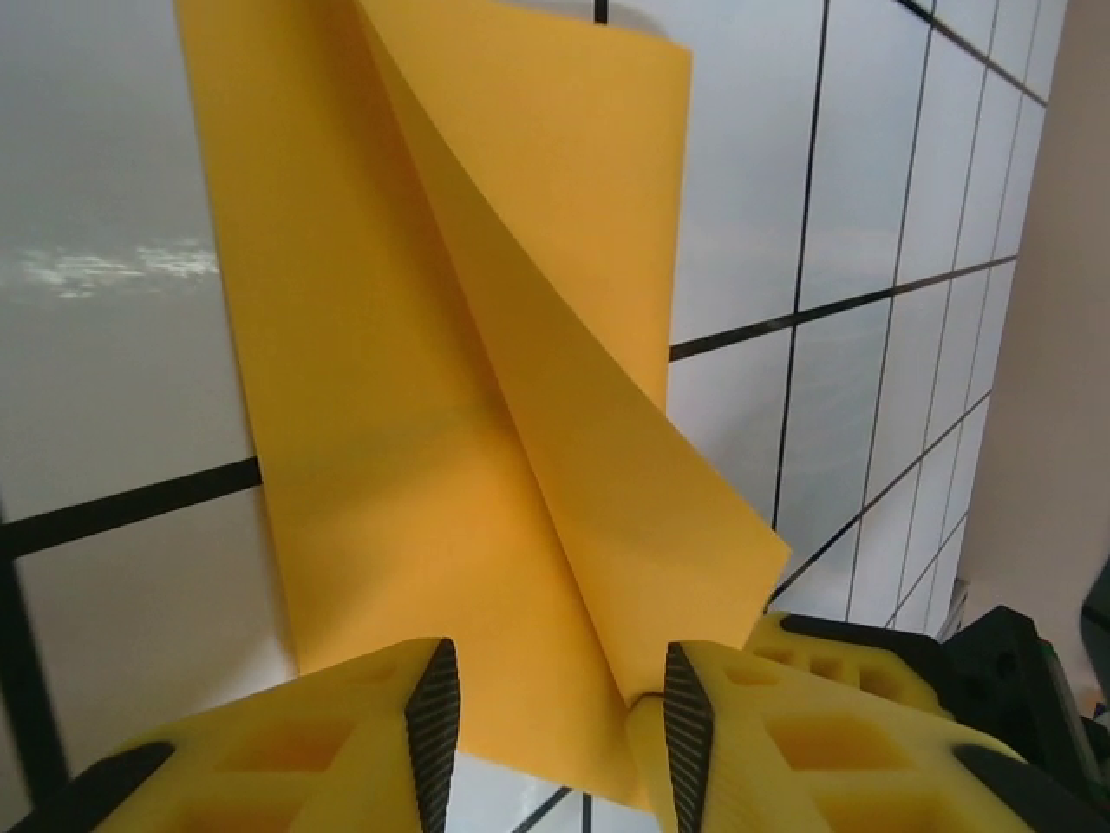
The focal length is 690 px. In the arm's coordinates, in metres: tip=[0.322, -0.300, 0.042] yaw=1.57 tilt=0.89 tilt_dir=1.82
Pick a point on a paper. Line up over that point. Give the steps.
Paper: at (444, 181)
Spot straight below the gripper: (411, 593)
Offset right in the image ≈ 0.006 m
Offset up in the image ≈ 0.065 m
Image right, in the arm's axes = (cos(yaw), sin(yaw)) = (cos(1.57), sin(1.57)) = (0.001, 1.000)
Image up, in the arm's axes = (-sin(yaw), cos(yaw)) = (-1.000, 0.001)
Move = offset right × image right + offset up × image up = 0.006 × (0.001, 1.000) + 0.065 × (-1.000, 0.001) = (-0.065, 0.006) m
Goal = tip + move = (0.322, -0.300) + (-0.065, 0.006) = (0.257, -0.294) m
Distance to move = √((-0.065)² + 0.006²) = 0.065 m
Already lined up (within 0.02 m)? 0.065 ≥ 0.02, so no
